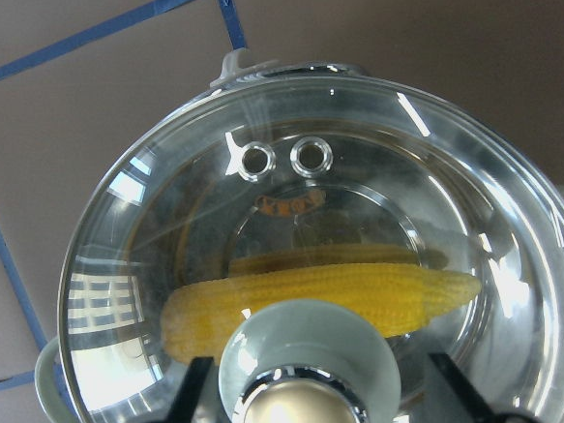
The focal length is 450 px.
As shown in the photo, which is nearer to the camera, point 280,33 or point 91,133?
point 280,33

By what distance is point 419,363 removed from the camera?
0.853ft

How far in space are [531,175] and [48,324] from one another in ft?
1.229

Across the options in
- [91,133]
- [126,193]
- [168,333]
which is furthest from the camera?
[91,133]

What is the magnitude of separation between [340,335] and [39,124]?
30.1 centimetres

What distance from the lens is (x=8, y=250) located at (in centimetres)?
37.1

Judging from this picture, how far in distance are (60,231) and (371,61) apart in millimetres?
273

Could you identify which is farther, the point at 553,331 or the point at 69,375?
the point at 69,375

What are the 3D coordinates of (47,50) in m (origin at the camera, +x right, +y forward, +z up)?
(-0.175, 0.334, 0.120)

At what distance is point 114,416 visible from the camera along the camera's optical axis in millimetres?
224

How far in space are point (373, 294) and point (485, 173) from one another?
8.8 centimetres

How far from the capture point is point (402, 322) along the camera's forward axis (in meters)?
0.240

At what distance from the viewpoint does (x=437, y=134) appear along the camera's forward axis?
18.6 cm

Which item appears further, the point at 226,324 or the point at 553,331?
the point at 226,324

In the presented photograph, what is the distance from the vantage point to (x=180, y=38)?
319 mm

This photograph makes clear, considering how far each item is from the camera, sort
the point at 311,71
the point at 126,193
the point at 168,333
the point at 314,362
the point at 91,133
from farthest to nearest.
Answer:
1. the point at 91,133
2. the point at 168,333
3. the point at 126,193
4. the point at 311,71
5. the point at 314,362

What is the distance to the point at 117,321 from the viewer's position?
0.228 meters

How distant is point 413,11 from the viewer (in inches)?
11.56

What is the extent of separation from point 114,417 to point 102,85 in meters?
0.230

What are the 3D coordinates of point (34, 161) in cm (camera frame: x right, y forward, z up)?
(-19.5, 35.3, 4.0)

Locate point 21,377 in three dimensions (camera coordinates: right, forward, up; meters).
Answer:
(-0.227, 0.393, -0.145)

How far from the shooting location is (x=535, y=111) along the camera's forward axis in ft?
0.966

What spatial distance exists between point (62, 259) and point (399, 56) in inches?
11.90
